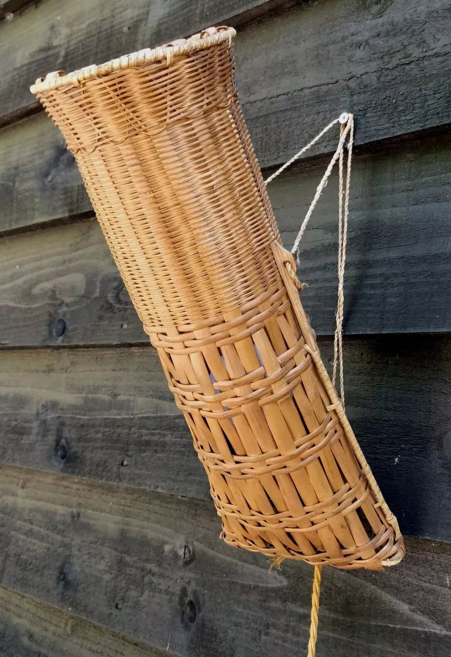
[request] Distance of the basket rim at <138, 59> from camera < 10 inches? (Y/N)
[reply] N.
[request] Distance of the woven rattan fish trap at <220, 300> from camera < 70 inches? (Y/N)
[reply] Y.
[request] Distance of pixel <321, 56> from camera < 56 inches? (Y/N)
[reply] Y.
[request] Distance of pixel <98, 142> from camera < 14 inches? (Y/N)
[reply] N.
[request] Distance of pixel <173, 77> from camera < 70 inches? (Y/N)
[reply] Y.
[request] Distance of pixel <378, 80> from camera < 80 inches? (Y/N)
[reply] Y.
